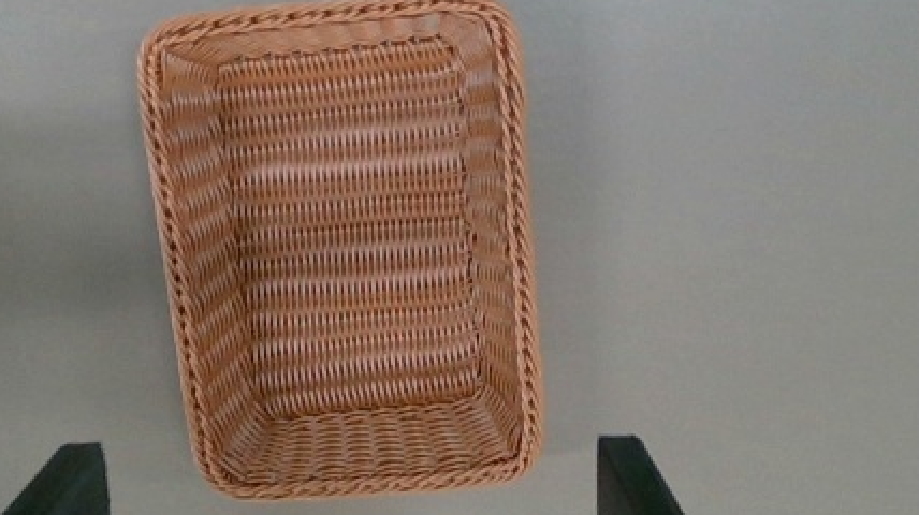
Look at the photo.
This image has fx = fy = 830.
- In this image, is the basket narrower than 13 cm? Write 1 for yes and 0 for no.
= 0
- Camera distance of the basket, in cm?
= 59.0
